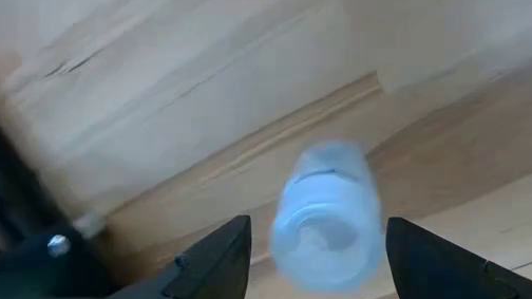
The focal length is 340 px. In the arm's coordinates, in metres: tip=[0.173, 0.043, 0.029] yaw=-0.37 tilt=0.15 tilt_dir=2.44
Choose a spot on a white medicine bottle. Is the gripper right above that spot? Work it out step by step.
White medicine bottle: pixel (324, 219)
Going straight down, the gripper lands at: (326, 233)
Error right in the picture ≈ -0.001 m
Error up in the picture ≈ 0.008 m
Picture right, in the arm's axes = (cos(yaw), sin(yaw)) = (cos(-0.37), sin(-0.37)) = (0.932, -0.362)
Picture up, in the arm's axes = (-sin(yaw), cos(yaw)) = (0.362, 0.932)
Move = error right × picture right + error up × picture up = -0.001 × (0.932, -0.362) + 0.008 × (0.362, 0.932) = (0.002, 0.008) m
Goal = tip + move = (0.173, 0.043) + (0.002, 0.008) = (0.175, 0.051) m
Length of the move = √(0.002² + 0.008²) = 0.008 m
Lined up (within 0.02 m)? 0.008 < 0.02, so yes
